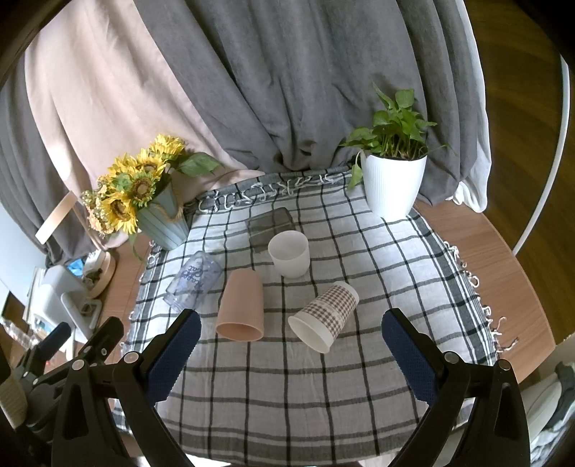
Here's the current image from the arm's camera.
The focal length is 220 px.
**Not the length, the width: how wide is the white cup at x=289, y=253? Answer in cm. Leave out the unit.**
6.3

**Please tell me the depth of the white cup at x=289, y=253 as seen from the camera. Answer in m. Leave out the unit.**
0.372

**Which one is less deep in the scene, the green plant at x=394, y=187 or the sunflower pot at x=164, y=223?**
green plant

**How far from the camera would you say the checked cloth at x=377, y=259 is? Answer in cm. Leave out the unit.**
39.1

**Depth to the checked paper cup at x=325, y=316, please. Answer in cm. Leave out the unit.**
27.4

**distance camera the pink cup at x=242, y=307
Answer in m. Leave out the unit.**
0.306

